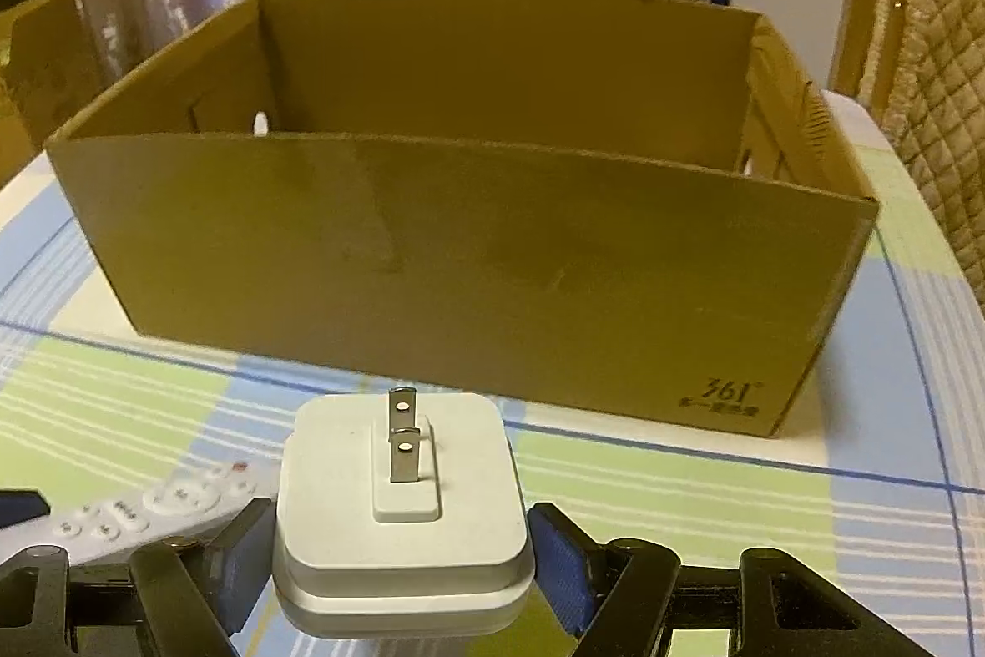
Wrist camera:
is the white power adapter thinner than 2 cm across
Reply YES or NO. NO
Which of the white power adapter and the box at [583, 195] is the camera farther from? Of the two, the white power adapter and the box at [583, 195], the farther is the box.
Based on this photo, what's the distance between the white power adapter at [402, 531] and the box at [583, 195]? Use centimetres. The Euclidean distance from the white power adapter at [402, 531] to the box at [583, 195] measures 12.4 cm.
